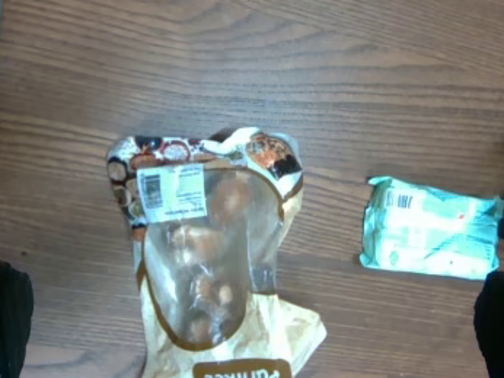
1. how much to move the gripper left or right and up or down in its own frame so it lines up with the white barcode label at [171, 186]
In the end effector's frame, pointing the fingers straight at the white barcode label at [171, 186] calls for a shift of 57 mm to the left and 117 mm down.
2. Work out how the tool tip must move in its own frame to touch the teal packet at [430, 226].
Measured from the fingertips in the gripper frame, the teal packet at [430, 226] lies 151 mm to the right, 179 mm down and 247 mm forward.
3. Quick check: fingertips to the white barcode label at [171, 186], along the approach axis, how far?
Something like 215 mm.
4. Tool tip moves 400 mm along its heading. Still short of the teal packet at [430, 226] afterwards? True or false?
False
